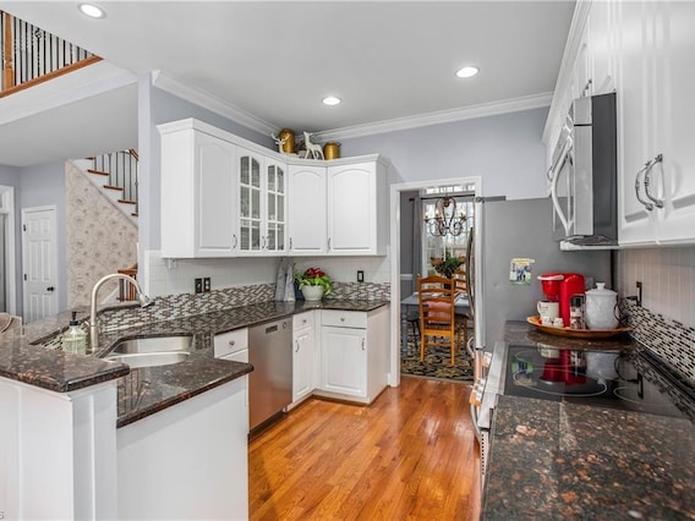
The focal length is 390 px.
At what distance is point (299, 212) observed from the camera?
12.2ft

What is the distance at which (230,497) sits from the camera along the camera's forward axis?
1.44 metres

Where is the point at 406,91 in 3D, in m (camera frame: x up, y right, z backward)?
(1.32, 0.46, -3.06)

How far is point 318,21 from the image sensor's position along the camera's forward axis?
2.13 meters

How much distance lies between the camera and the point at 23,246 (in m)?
5.67

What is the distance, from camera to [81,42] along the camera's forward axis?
228 cm

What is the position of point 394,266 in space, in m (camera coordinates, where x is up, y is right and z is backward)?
(-0.05, 0.46, -3.82)

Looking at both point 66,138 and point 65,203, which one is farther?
point 65,203

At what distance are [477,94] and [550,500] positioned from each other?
3.09 meters

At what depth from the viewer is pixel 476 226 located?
113 inches

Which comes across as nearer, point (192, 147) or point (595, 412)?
point (595, 412)

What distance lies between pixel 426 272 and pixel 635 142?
6.49 m

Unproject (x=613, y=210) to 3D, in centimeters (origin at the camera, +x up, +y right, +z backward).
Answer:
(15, 80, -120)

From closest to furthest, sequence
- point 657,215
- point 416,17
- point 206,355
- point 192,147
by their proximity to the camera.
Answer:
1. point 657,215
2. point 206,355
3. point 416,17
4. point 192,147

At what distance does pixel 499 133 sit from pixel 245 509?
10.7 ft

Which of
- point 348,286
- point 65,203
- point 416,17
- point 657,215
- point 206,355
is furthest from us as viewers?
point 65,203

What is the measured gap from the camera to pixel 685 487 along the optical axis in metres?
0.73

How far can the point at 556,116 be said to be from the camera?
2.57 m

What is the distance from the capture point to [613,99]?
118 cm

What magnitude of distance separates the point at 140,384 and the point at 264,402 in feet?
5.39

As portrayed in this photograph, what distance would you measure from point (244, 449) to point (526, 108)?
326cm

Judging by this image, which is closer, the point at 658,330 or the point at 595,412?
the point at 595,412

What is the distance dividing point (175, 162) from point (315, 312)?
167cm
